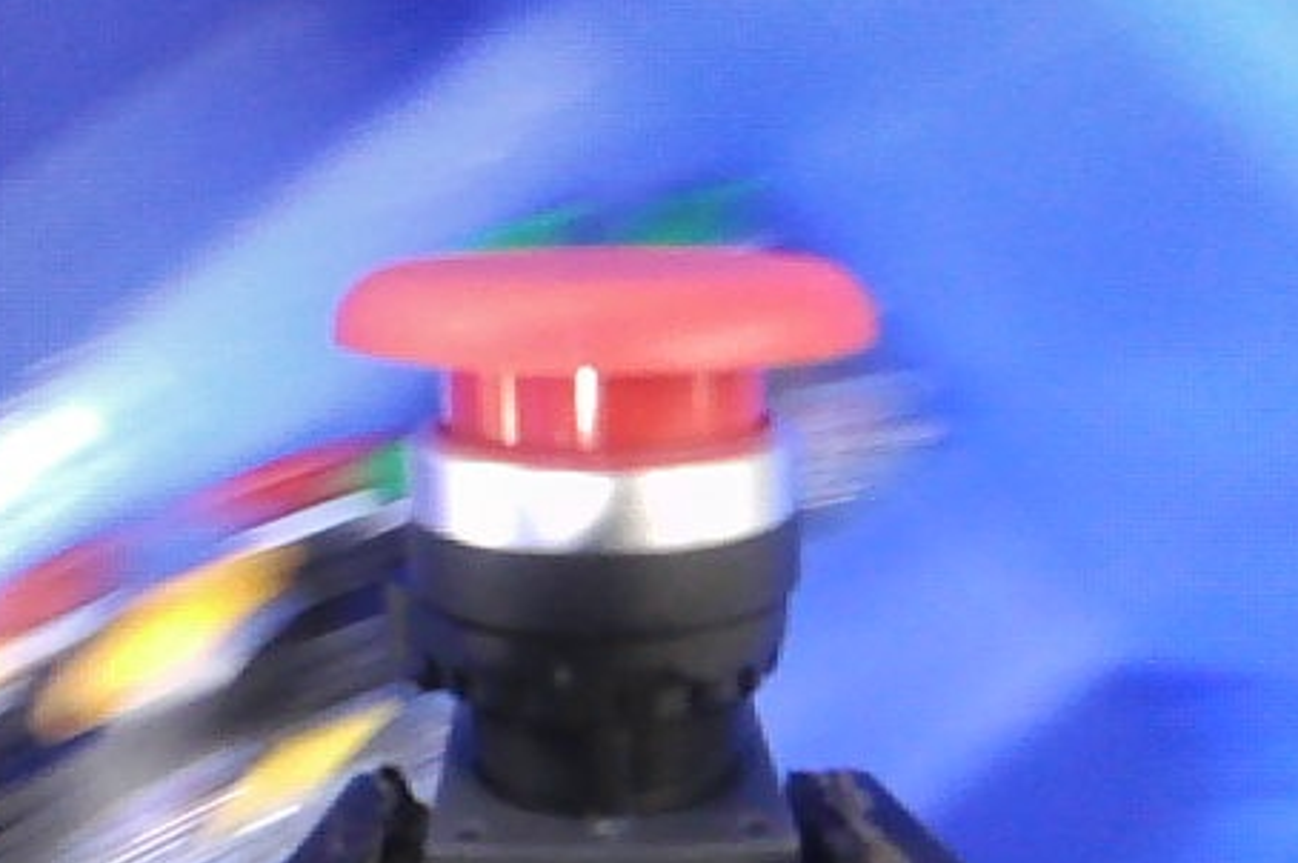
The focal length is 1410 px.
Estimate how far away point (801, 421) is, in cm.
30.5
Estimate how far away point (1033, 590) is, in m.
0.323
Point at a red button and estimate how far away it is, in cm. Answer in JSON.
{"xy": [604, 355], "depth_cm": 8.9}
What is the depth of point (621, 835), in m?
0.103
